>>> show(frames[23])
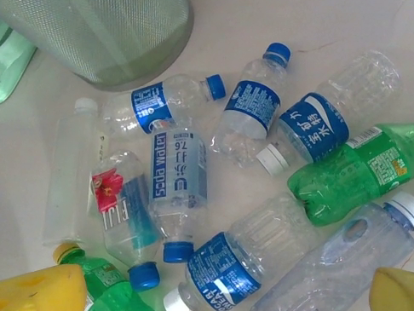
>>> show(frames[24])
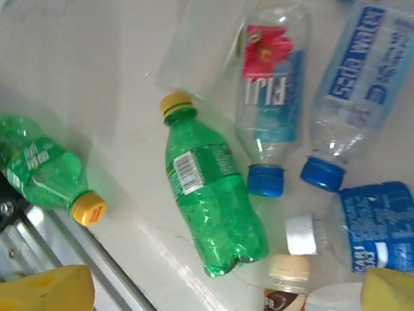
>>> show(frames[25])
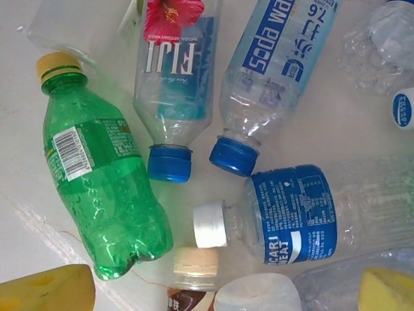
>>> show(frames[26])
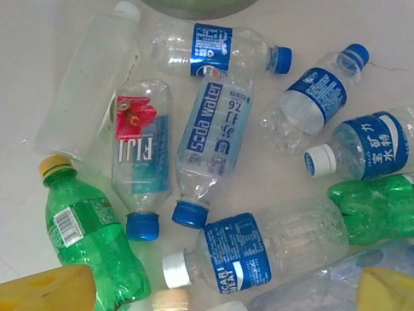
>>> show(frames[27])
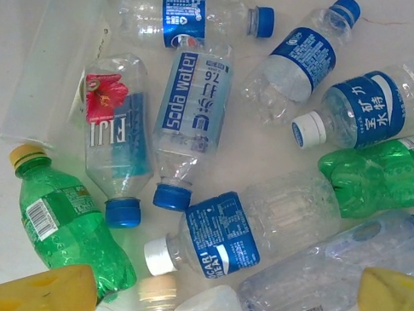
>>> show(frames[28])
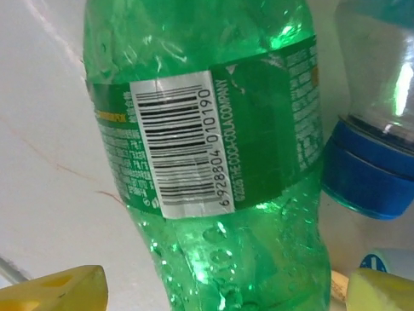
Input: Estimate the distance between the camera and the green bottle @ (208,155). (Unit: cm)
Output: 6.8
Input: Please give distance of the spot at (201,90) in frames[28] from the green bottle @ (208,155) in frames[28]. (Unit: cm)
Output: 1.3
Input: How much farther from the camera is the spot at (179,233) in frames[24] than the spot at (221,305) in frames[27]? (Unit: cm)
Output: 7.0
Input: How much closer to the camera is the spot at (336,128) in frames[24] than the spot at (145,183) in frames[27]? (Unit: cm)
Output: 7.1
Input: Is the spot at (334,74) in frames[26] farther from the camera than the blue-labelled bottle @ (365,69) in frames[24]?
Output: yes
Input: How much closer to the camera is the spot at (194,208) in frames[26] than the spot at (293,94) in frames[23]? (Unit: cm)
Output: 9.7
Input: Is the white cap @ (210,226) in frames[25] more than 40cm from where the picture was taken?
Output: no
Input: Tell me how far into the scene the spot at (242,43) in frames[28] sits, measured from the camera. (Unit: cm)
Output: 6.4
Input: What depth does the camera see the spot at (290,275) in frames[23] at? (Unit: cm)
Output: 29.5
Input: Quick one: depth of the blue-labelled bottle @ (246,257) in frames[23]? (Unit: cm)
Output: 29.8
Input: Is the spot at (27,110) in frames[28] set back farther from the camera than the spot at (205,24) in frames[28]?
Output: yes
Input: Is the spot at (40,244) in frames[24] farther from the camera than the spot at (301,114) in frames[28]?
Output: yes
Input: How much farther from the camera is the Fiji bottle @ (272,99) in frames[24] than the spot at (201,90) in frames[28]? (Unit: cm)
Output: 19.9
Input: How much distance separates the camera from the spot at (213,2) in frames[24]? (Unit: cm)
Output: 29.8
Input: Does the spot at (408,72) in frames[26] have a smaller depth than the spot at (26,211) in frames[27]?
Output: no
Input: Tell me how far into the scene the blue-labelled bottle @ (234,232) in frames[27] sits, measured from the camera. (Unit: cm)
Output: 25.5
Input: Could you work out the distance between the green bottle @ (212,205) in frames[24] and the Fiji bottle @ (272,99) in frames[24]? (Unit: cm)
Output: 9.6
